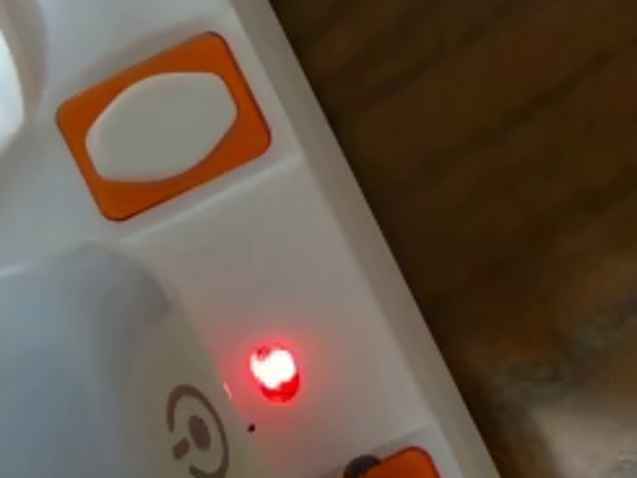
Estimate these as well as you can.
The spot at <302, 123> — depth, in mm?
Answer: Roughly 104 millimeters
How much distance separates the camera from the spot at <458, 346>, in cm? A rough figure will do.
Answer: Roughly 12 centimeters
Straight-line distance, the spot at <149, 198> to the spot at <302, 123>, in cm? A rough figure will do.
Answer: Roughly 2 centimeters
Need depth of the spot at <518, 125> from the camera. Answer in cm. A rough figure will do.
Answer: Roughly 11 centimeters
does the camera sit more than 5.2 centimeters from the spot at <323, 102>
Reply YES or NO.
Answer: YES
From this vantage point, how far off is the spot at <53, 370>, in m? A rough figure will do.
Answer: Roughly 0.07 meters
